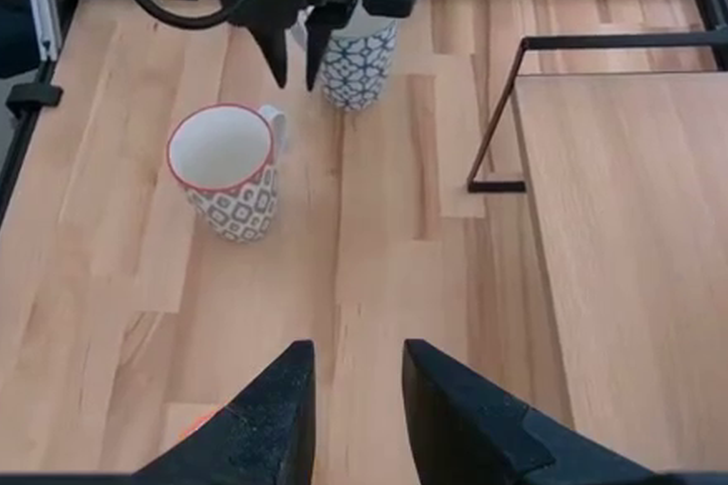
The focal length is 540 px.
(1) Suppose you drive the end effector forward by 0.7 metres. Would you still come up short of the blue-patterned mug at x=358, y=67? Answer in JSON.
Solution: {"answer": false}
